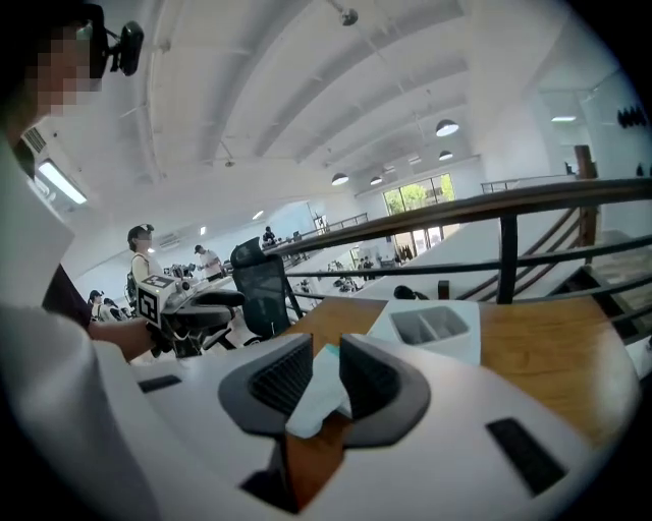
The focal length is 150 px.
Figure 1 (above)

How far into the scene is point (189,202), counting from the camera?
Approx. 3.24 metres

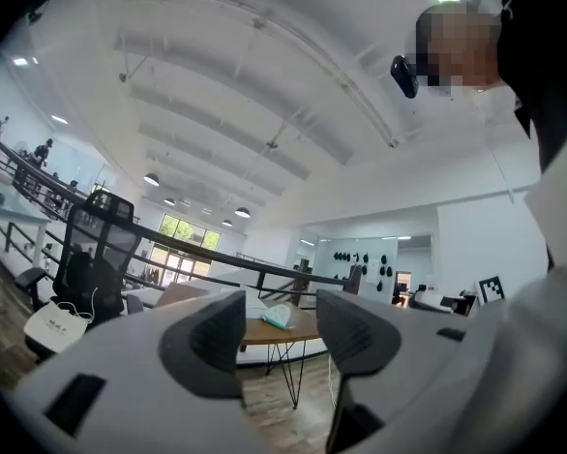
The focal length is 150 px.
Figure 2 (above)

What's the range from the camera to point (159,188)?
Approx. 5.53 metres

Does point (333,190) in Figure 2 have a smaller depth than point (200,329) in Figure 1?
No

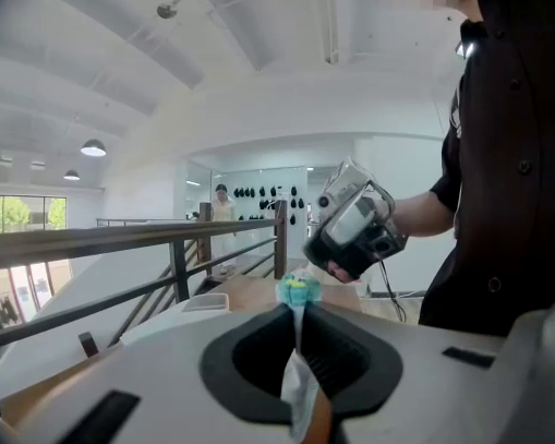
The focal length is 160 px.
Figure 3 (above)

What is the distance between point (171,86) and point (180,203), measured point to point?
Approx. 2.53 metres

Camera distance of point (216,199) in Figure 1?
Approx. 3.71 metres

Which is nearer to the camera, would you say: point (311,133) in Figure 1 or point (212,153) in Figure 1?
Point (212,153) in Figure 1

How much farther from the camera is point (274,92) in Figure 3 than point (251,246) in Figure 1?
1.17 metres

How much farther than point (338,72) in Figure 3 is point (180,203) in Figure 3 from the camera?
Approx. 1.52 metres

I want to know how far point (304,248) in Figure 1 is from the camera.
Approx. 0.93 metres

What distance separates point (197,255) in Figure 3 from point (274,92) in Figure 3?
Approx. 2.96 metres

